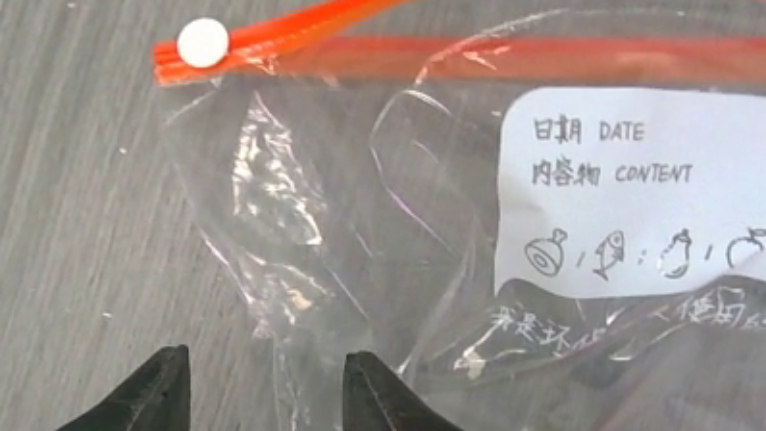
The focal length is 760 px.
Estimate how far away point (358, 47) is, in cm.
24.9
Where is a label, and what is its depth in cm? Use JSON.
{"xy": [638, 191], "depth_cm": 18.7}
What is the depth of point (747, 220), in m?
0.187
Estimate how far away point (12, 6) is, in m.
0.257
